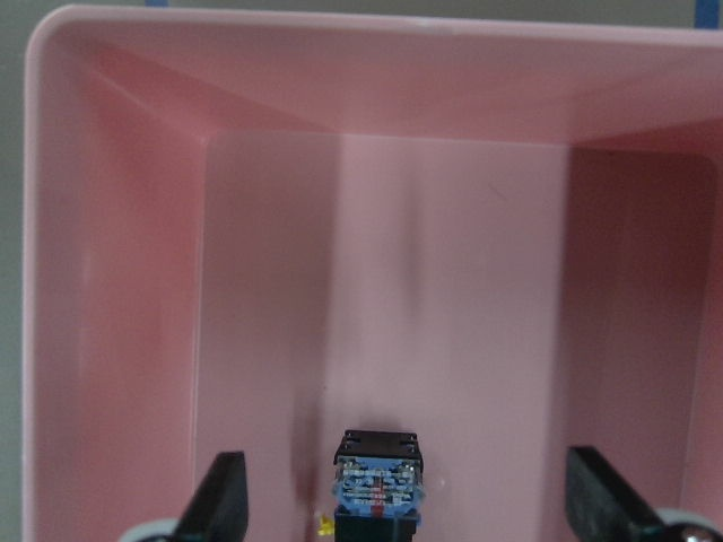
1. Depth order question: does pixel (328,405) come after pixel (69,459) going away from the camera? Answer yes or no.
Yes
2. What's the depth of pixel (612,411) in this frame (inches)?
8.8 inches
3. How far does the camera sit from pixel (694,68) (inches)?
5.3 inches
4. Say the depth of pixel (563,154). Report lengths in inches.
8.6 inches
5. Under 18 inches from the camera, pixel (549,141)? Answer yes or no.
Yes
